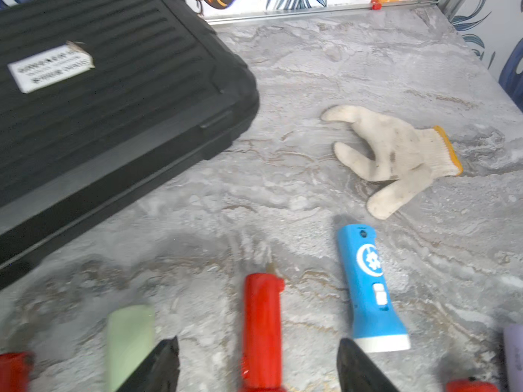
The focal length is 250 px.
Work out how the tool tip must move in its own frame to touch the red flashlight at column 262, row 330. right by 0.4cm, down by 9.7cm and forward by 9.0cm
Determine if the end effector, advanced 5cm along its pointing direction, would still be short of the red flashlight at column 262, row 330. yep
